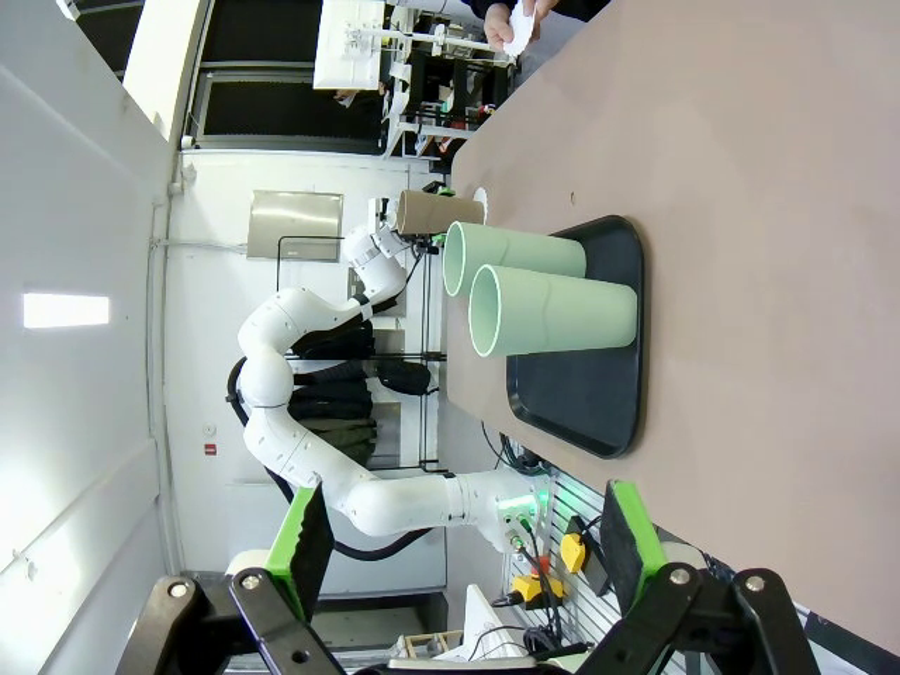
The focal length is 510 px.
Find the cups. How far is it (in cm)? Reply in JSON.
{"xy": [549, 310], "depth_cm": 45.4}
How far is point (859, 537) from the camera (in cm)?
24.1
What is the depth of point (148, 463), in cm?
339.6
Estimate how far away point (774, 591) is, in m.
0.086
